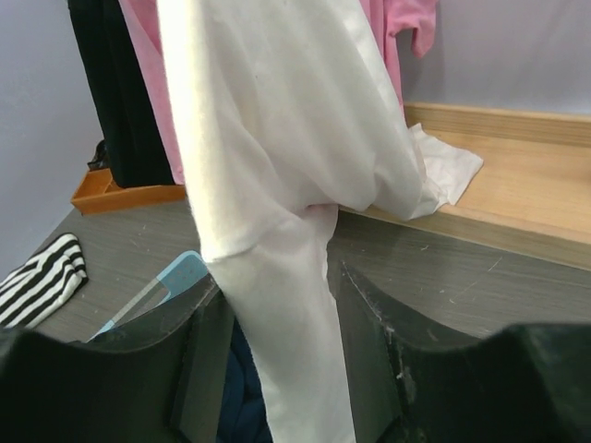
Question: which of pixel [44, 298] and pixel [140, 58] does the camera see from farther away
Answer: pixel [44, 298]

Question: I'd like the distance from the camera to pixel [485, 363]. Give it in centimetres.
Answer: 4.0

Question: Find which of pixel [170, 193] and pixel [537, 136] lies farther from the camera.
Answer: pixel [170, 193]

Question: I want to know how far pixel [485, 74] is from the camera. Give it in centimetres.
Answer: 62.9

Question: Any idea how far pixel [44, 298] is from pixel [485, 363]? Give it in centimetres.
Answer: 78.1

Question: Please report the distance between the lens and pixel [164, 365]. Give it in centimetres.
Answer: 6.4

